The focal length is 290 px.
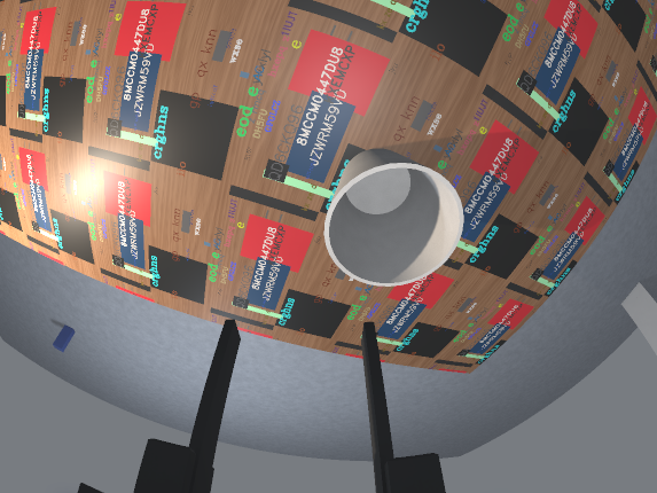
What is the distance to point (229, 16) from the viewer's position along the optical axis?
16.1 centimetres

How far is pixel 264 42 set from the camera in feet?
0.578

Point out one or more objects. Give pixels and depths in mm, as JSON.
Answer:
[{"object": "cup", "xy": [391, 219], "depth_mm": 247}]

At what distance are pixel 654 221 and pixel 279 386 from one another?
3.510 metres

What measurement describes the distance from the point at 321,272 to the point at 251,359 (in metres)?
1.928

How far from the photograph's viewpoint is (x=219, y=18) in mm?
162

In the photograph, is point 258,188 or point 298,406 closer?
point 258,188

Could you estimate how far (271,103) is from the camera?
0.205 metres

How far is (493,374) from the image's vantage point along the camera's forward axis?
220.7 cm

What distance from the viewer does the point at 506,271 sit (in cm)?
30.1

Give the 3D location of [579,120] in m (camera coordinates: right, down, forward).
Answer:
(0.254, -0.130, 0.193)

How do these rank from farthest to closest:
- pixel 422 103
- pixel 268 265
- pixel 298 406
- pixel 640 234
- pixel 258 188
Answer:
1. pixel 298 406
2. pixel 640 234
3. pixel 268 265
4. pixel 258 188
5. pixel 422 103

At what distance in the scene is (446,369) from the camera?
422mm

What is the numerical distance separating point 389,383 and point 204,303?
7.311ft

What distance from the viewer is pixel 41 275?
154.1 centimetres

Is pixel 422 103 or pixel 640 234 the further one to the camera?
pixel 640 234

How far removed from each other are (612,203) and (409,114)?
311 millimetres

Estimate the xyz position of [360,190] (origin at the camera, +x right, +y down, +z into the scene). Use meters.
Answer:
(0.028, -0.048, 0.244)
